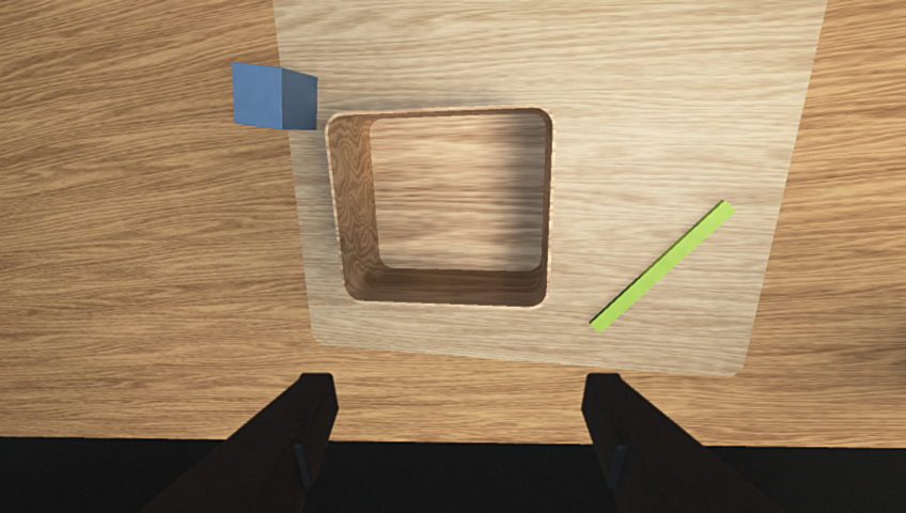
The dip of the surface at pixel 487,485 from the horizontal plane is 90°.
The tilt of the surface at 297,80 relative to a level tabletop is 90°.
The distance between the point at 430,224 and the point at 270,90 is 14.9 centimeters.
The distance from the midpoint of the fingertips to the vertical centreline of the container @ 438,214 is 4.0 centimeters.
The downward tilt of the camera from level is 71°.
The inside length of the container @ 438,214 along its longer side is 13.7 centimeters.
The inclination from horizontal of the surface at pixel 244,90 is 0°.
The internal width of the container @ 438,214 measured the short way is 12.3 centimeters.
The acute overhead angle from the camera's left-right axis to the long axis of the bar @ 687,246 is 51°.
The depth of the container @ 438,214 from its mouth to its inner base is 7.4 centimeters.
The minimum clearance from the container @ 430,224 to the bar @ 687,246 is 6.3 centimeters.
